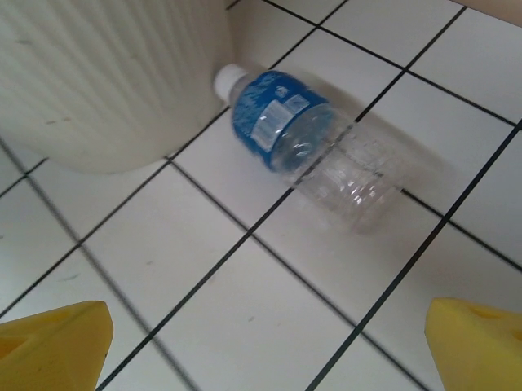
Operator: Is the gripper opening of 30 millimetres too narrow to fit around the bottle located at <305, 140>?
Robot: yes
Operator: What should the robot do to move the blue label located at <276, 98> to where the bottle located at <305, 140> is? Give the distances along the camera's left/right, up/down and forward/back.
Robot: right: 20 millimetres / down: 27 millimetres / forward: 3 millimetres
